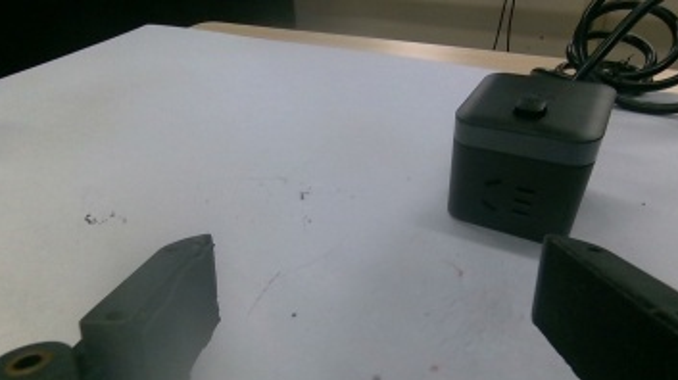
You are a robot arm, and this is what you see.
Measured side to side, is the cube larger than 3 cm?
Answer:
Yes
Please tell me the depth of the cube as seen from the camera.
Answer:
17.4 cm
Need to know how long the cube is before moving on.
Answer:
8.3 cm
